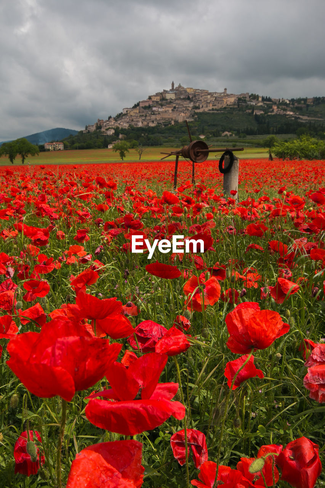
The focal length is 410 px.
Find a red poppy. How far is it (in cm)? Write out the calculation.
Position in the image: (59, 358)
Opposite edges: (7, 361), (117, 355)
Span in the image = √((117 − 7)² + (361 − 355)²) = 110 px
Real span ≈ 8.6 cm
Depth = focal length × real span ÷ span in the image = 410 × 8.6 ÷ 110 = 32.1 cm
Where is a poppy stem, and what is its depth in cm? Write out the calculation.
Position in the image: (226, 409)
Opposite edges: (215, 482), (253, 347)
Span in the image = √((253 − 215)² + (482 − 347)²) = 140 px
Real span ≈ 12.9 cm
Depth = focal length × real span ÷ span in the image = 410 × 12.9 ÷ 140 = 37.8 cm
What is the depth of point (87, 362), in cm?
31.9
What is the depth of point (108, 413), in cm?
32.2
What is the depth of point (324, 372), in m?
0.406
